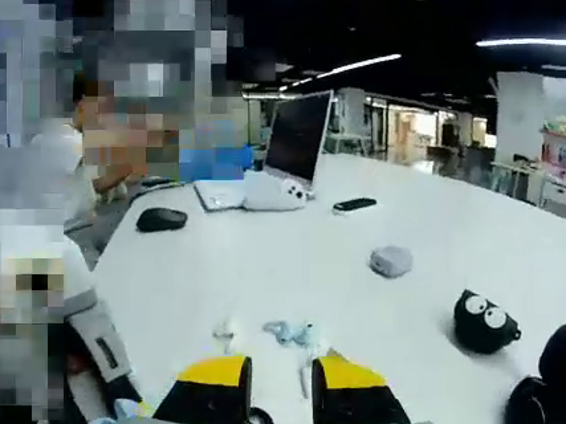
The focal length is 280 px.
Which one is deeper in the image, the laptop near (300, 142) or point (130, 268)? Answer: laptop near (300, 142)
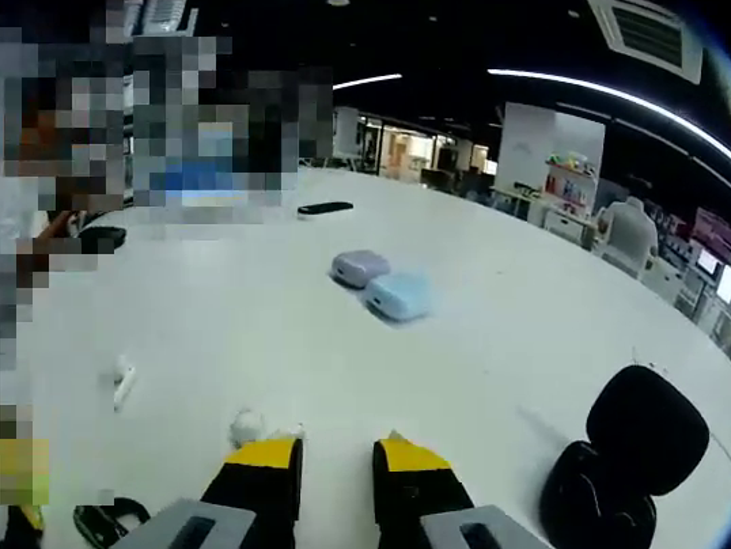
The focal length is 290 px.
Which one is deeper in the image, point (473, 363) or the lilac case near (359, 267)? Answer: lilac case near (359, 267)
